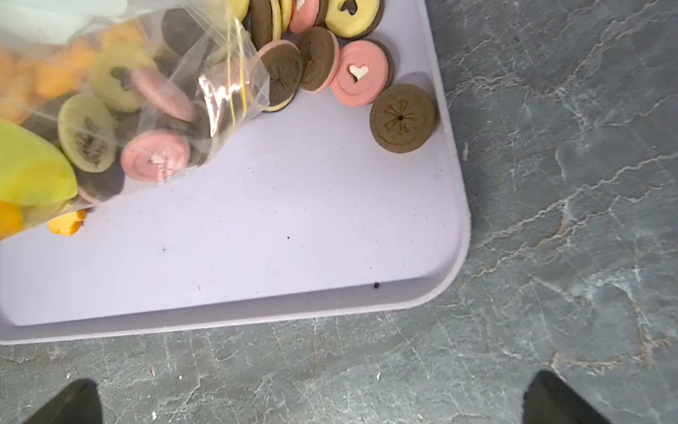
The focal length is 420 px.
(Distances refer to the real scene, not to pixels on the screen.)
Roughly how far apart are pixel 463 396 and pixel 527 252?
0.065m

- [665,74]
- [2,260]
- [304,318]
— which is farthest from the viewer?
[2,260]

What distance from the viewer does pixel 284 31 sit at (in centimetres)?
22.3

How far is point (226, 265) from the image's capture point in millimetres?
247

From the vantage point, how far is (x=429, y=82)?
20.2 cm

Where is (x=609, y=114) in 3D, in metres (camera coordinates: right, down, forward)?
(0.109, -0.038, 0.179)

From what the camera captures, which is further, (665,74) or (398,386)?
(398,386)

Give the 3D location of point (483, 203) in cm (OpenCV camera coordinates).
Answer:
(6.4, -0.4, 19.7)

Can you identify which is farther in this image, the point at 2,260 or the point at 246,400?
the point at 2,260

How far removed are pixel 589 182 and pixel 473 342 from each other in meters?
0.080

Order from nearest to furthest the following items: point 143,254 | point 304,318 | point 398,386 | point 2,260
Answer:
point 398,386
point 304,318
point 143,254
point 2,260

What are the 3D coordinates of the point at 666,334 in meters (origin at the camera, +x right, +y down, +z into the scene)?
(0.120, 0.041, 0.171)

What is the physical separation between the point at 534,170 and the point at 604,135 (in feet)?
0.092

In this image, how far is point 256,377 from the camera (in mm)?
240

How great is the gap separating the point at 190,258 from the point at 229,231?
3.4 centimetres

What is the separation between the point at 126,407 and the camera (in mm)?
280

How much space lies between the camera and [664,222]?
172mm

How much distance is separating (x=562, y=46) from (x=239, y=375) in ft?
0.735

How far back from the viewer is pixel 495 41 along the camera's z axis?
0.196 metres

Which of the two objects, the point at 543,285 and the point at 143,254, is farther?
the point at 143,254

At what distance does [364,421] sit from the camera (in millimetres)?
216

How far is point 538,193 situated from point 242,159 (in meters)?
0.154

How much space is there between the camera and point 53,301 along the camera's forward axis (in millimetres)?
315
